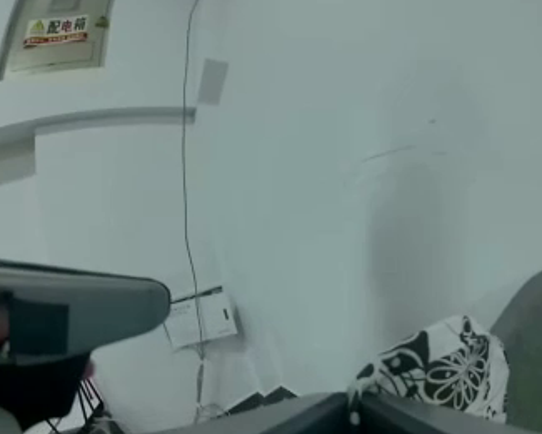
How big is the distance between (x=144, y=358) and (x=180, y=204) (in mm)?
656

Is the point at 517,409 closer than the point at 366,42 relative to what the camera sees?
Yes

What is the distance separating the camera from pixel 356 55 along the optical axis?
1.829 feet

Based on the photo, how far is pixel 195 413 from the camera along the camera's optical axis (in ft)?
3.215

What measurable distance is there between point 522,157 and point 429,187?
184 mm

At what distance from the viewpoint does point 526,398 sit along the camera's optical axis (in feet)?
0.576

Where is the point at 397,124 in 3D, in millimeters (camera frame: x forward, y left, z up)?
(485, -253, 207)

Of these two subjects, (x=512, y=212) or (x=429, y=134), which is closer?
(x=512, y=212)

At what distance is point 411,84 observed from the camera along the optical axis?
0.450 meters

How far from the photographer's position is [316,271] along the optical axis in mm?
756

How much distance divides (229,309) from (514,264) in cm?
103.3

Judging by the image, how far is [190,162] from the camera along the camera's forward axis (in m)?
1.191

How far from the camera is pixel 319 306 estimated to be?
762mm

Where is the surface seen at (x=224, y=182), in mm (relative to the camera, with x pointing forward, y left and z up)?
(1215, 214, 157)

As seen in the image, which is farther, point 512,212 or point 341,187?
point 341,187

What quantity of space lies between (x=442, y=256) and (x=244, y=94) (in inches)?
36.27

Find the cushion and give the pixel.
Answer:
(444,364)

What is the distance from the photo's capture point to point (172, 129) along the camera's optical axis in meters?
1.166
